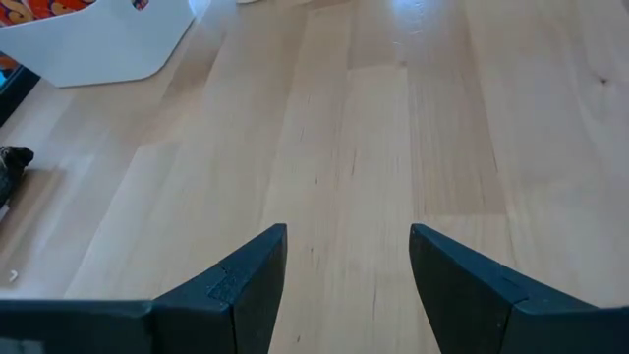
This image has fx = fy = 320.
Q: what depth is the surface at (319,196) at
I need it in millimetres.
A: Depth: 203 millimetres.
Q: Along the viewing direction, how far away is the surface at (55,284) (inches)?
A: It's 8.9 inches away.
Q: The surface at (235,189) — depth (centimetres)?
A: It's 22.6 centimetres away.
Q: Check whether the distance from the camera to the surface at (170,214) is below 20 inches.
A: Yep.
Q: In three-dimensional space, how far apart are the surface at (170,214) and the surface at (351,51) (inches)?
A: Estimated: 7.7 inches.
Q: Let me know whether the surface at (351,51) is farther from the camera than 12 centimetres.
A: Yep.
